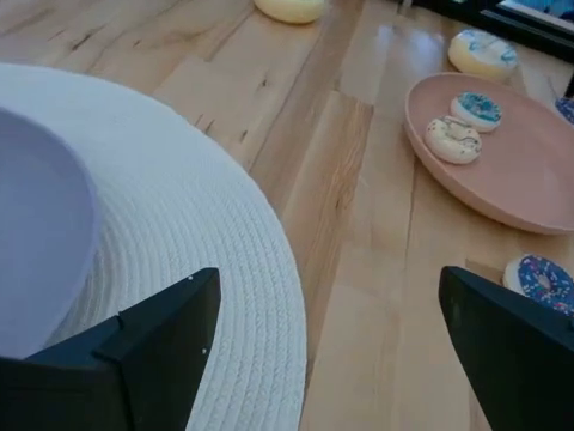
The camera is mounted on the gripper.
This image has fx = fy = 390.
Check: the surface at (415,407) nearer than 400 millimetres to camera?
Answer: Yes
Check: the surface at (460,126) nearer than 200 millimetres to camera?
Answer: No
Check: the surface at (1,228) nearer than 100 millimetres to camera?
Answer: No
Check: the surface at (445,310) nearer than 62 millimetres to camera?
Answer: No
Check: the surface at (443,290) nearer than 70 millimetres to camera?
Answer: No
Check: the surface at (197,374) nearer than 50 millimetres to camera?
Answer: No
